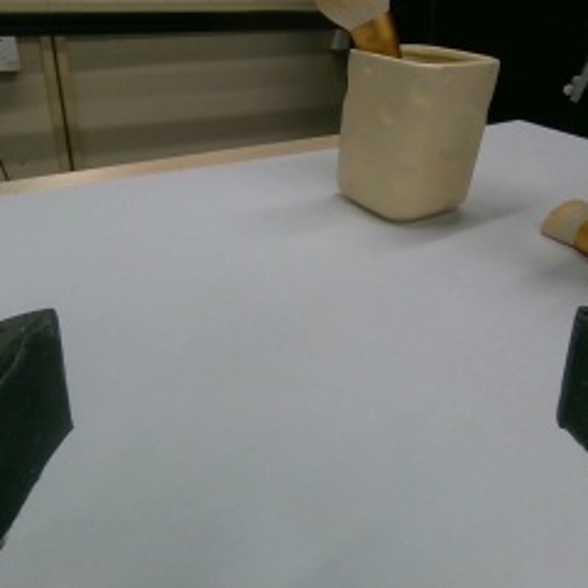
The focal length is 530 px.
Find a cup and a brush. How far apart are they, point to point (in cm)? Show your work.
Cup: at (417, 104), depth ~ 33.5 cm
Brush: at (572, 226), depth ~ 35.4 cm
Offset in the image plane ~ 13.2 cm
Depth offset = 35.4 - 33.5 = 1.9 cm
Straight-line distance = sqrt(offset in the image plane**2 + depth offset**2) = sqrt(13.2**2 + 1.9**2) = 13.3 cm
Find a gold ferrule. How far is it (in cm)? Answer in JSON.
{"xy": [373, 35], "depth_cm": 35.5}
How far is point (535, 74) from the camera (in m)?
1.06
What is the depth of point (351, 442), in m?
0.21
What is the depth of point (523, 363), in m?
0.25
